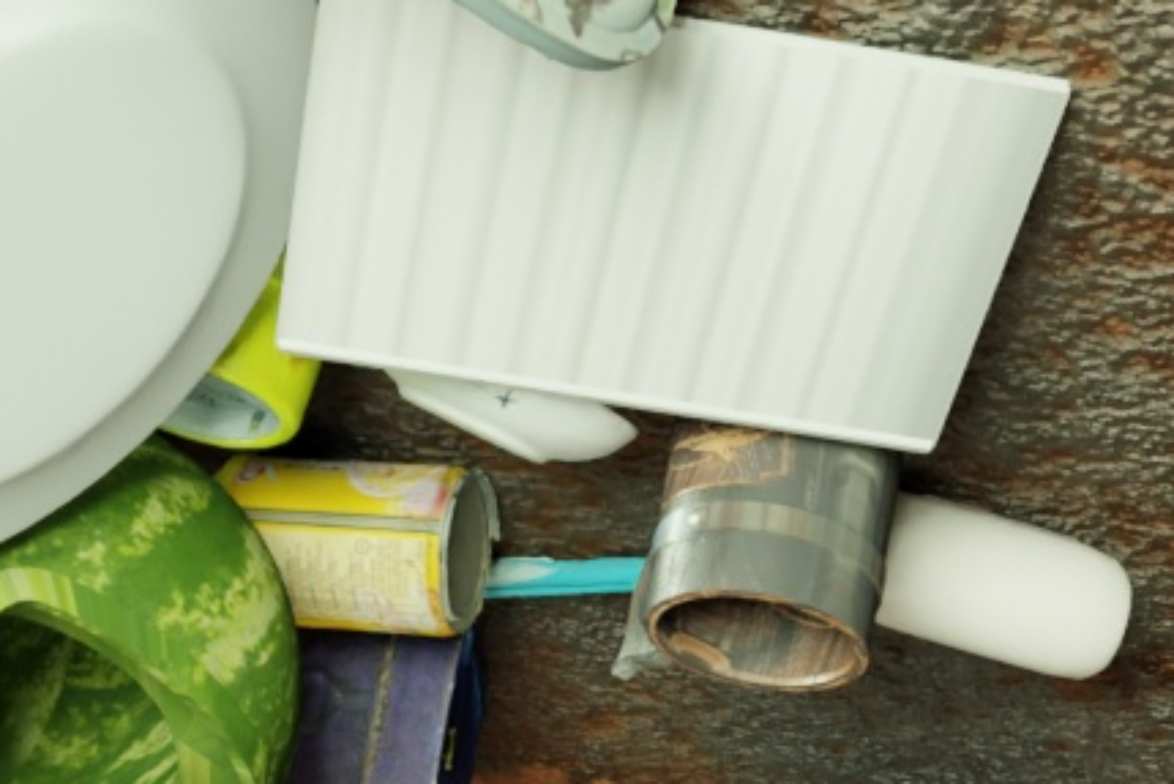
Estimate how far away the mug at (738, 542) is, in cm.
84.8
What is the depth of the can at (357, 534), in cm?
98.3
